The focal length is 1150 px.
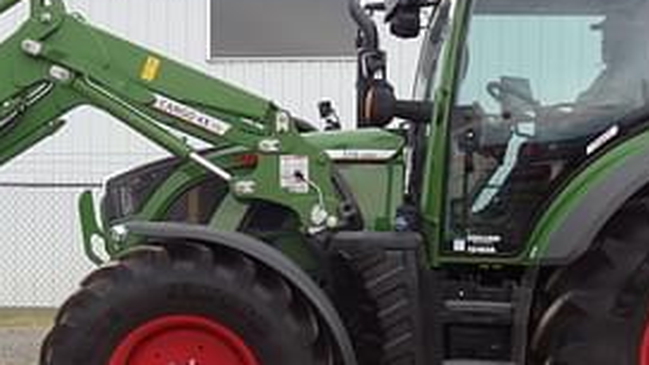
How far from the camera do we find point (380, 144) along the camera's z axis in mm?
5759

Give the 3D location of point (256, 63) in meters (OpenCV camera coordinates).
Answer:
(-0.91, -1.57, 15.39)

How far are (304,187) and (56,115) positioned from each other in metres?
1.34

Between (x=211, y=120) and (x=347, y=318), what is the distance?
46.3 inches

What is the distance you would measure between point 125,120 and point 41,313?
955 centimetres

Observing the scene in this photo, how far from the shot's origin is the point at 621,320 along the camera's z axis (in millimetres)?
4716

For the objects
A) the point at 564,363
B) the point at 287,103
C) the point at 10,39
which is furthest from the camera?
the point at 287,103

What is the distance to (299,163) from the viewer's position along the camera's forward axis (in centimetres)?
553

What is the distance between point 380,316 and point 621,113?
1.37 meters

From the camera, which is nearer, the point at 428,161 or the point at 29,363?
the point at 428,161

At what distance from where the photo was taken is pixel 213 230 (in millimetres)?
5047

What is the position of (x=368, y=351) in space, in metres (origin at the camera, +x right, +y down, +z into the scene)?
(0.20, 0.79, 5.33)

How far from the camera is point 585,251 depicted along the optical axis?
472 centimetres

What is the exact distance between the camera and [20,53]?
18.2 ft

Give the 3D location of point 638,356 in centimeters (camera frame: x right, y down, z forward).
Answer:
(126, 71, 475)

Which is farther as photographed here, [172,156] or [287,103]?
[287,103]

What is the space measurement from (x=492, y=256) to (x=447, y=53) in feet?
3.08

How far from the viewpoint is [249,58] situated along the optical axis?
50.5 feet

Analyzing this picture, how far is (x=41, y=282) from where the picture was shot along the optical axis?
15236 millimetres

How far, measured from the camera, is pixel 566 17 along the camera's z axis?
17.3ft

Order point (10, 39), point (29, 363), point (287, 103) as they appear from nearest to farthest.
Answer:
point (10, 39), point (29, 363), point (287, 103)

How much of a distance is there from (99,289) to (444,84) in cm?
180
